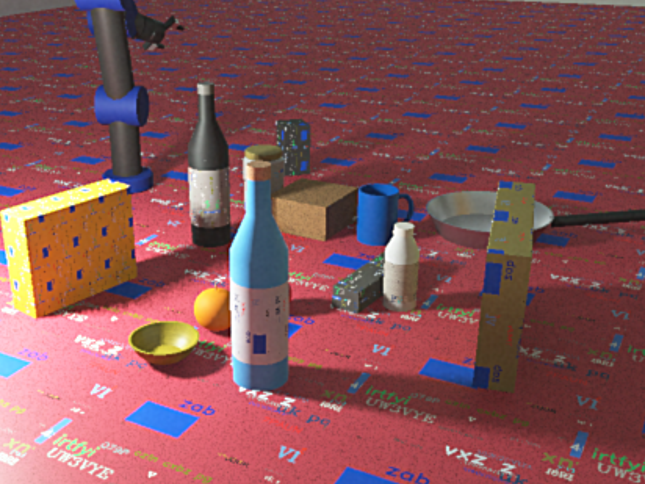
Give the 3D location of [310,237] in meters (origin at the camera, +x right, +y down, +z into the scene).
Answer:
(-0.023, -0.009, 1.602)

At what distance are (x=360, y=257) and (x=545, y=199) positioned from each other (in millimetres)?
538

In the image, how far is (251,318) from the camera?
105.0 centimetres

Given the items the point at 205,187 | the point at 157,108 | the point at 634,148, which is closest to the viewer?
the point at 205,187

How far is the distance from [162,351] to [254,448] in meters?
0.265

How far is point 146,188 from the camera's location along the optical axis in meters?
1.850

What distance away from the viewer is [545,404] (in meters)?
1.080

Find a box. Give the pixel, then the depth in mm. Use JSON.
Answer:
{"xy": [293, 146], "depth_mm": 1951}

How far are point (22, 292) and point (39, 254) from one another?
0.074 meters

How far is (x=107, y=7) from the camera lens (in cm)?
165.2

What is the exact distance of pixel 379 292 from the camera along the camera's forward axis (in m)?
1.358

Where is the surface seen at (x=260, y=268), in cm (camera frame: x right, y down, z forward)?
(-7.7, 3.3, 102.3)

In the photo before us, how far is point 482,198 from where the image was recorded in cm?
174.2

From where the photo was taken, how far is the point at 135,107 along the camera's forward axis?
5.788ft

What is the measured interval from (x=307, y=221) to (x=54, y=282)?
0.517 m

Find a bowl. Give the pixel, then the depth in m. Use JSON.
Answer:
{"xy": [163, 342], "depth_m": 1.191}

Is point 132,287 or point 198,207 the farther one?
point 198,207

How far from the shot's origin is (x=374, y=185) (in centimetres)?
160.5

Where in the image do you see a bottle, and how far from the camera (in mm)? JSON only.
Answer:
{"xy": [401, 270], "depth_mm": 1293}
